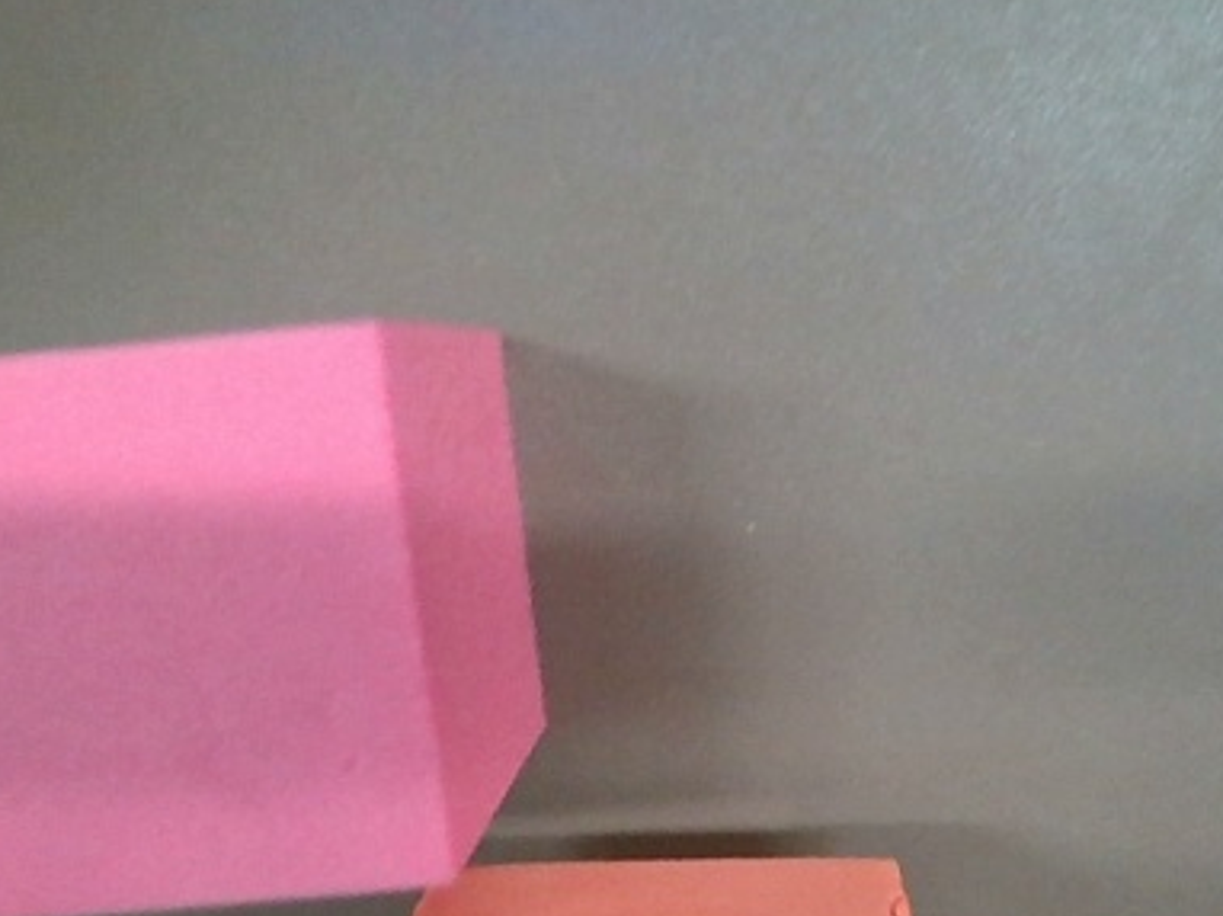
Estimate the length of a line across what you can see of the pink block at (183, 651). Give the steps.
Physical size: about 6.0 cm
Endpoints: (156, 344), (207, 906)
Size in the image = sqrt((207 - 156)^2 + (906 - 344)^2) = 564 px
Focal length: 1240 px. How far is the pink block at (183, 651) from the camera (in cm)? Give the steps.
Depth = focal length * physical size / size in the image = 1240 * 6.0 / 564 = 13.2 cm
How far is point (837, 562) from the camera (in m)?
0.19
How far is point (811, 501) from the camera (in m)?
0.18
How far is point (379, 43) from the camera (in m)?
0.17
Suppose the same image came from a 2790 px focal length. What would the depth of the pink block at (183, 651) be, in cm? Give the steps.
Depth = focal length * physical size / size in the image = 2790 * 6.0 / 564 = 29.7 cm
